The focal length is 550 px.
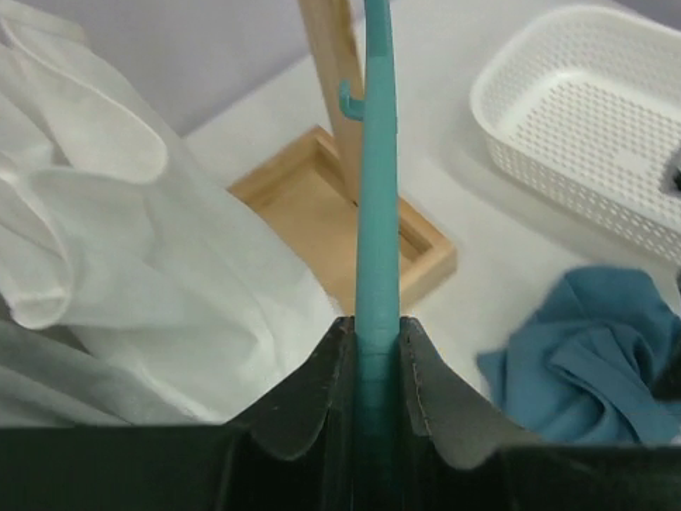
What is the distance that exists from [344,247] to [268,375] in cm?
21.1

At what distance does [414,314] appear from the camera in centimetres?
57.4

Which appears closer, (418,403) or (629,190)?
(418,403)

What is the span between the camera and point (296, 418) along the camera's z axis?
8.0cm

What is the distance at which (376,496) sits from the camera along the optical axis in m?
0.103

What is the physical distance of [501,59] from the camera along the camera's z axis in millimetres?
618

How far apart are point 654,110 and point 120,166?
2.016 feet

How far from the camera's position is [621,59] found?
0.647m

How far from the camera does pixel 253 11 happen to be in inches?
28.20

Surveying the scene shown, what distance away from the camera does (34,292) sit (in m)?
0.276

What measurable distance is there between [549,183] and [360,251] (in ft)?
1.599

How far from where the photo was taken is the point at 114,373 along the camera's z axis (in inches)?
13.22

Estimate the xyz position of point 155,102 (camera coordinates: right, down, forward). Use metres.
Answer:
(-0.235, -0.195, 0.714)

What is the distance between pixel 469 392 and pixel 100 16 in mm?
651

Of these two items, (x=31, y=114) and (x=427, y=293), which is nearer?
(x=31, y=114)

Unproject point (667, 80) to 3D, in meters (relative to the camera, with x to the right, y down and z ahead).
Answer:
(0.387, -0.207, 0.623)

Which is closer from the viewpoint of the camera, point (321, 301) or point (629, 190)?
point (321, 301)
